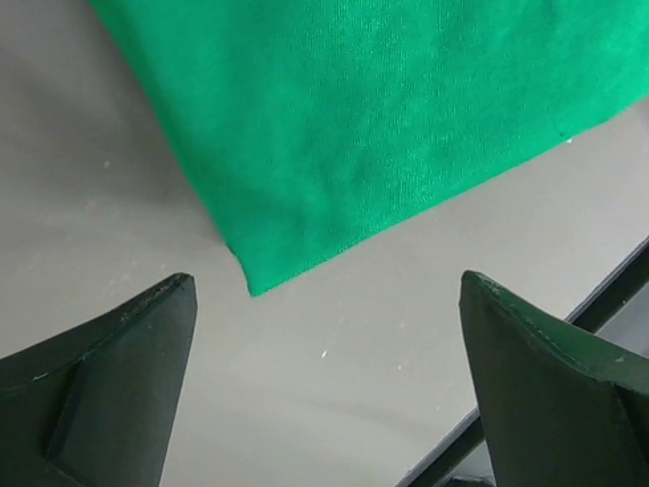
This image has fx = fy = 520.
Q1. Measure how far the green cloth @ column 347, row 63 is from the gripper's fingertips. Report lengths in centimetres. Roughly is fine.
A1. 6

